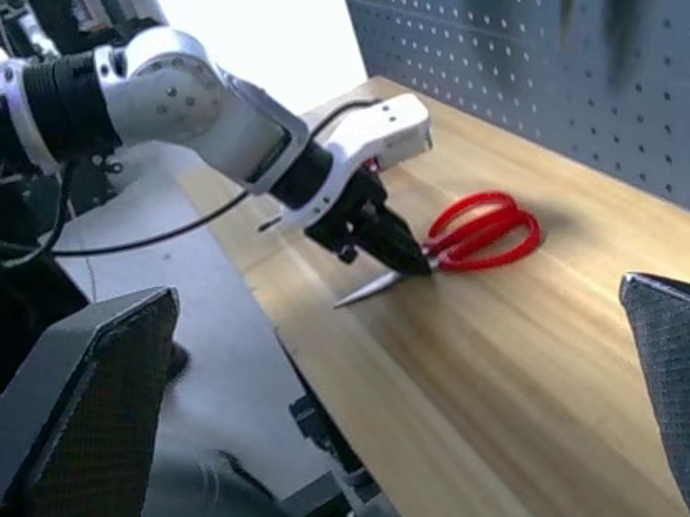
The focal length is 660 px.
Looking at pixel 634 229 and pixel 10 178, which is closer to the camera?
pixel 10 178

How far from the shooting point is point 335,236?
474 mm

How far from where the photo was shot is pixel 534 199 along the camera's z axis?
53.2cm

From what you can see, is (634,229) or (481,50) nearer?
(634,229)

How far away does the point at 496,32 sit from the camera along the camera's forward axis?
562mm

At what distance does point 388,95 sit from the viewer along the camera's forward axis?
776 mm

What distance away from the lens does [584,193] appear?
520mm

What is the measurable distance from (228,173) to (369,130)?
100 millimetres

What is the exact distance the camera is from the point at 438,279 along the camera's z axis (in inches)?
19.26

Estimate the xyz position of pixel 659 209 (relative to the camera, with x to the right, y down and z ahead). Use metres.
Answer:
(0.230, -0.036, 0.478)

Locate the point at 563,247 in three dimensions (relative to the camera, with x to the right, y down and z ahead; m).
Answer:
(0.158, -0.008, 0.476)

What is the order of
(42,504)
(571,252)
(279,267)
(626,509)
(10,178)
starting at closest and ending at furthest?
(42,504) < (626,509) < (10,178) < (571,252) < (279,267)

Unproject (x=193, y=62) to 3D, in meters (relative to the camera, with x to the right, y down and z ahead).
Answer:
(-0.088, -0.114, 0.379)

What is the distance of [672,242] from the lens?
44.4 centimetres

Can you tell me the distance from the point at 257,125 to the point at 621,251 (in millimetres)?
262

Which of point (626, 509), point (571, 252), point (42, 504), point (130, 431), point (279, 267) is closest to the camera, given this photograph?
point (42, 504)

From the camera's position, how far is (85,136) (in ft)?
1.276

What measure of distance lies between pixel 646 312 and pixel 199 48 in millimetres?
346

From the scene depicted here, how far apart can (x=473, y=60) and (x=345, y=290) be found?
0.880 feet

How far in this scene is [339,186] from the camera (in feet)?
1.467

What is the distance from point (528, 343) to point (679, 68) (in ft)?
0.646

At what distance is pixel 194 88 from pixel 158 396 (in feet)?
1.051

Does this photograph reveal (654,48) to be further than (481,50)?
No
